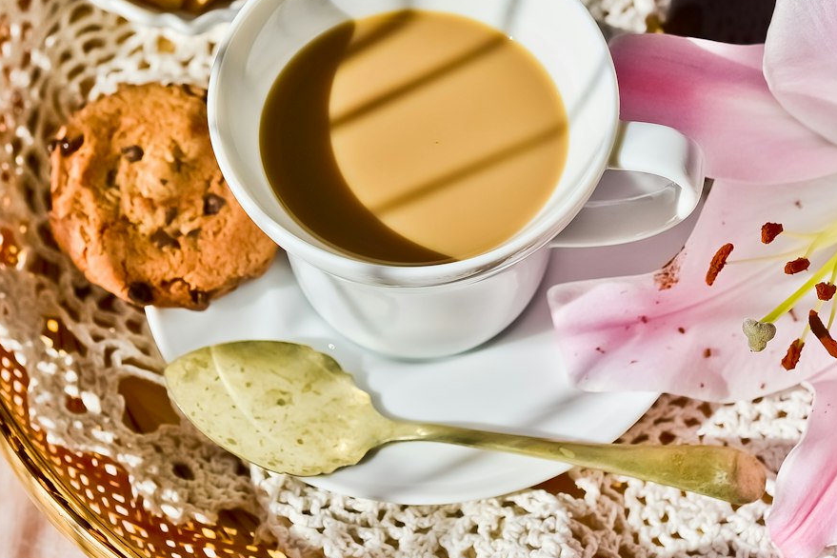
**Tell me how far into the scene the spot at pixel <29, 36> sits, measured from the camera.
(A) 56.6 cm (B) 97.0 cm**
(A)

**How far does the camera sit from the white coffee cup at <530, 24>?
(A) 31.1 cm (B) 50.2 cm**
(B)

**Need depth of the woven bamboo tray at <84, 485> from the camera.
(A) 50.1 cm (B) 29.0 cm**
(A)

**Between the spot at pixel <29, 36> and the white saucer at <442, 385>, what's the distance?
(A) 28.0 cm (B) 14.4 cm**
(B)

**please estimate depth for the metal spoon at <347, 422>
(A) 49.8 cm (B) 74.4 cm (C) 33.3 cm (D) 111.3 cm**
(A)

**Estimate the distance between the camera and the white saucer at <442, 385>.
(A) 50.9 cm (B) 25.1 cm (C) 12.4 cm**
(A)

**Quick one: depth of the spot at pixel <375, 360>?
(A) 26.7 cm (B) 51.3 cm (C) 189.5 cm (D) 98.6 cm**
(B)

